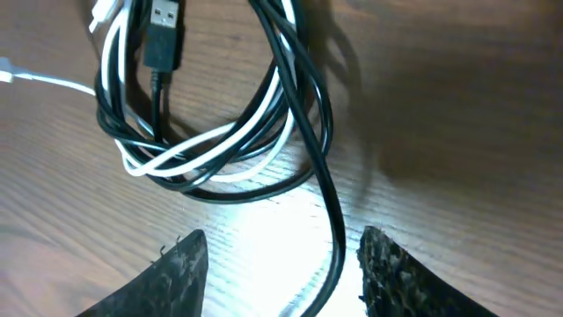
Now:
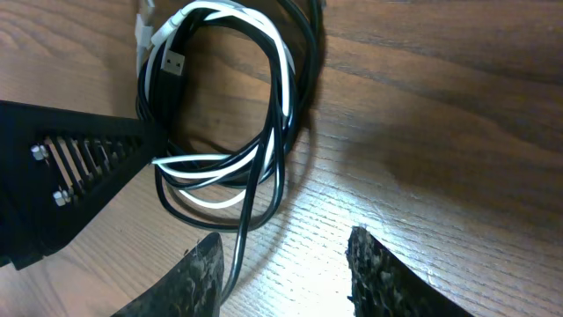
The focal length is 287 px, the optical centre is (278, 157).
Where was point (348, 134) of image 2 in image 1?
[417, 41]
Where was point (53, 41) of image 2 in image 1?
out of view
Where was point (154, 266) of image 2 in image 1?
[147, 227]
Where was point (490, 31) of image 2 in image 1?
out of view
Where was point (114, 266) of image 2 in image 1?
[90, 234]
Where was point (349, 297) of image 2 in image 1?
on the gripper
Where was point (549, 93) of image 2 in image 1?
out of view
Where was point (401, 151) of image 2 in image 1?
[483, 56]
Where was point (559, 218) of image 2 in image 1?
out of view
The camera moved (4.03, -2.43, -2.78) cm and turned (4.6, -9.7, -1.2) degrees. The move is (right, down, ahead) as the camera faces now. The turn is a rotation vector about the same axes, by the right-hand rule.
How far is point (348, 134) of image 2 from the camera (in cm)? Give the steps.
In image 1: (417, 41)
Lens distortion: small
With the camera's turn undone = (417, 41) rotated by (-4.6, 9.7, 1.2) degrees = (480, 60)
Parallax in x = 480 - 348 = 132 px
Pixels from centre = 480 - 278 = 202 px
Depth = (focal length × move right - pixels from centre × move ahead) / parallax = (287 × 4.03 - 202 × (-2.78)) / 132 = (1156.61 - (-561.56)) / 132 = 1718.17 / 132 = 13.0 cm
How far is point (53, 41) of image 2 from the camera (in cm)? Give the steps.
In image 1: out of view, so can't triangulate
Estimated depth ≈ 26.1 cm
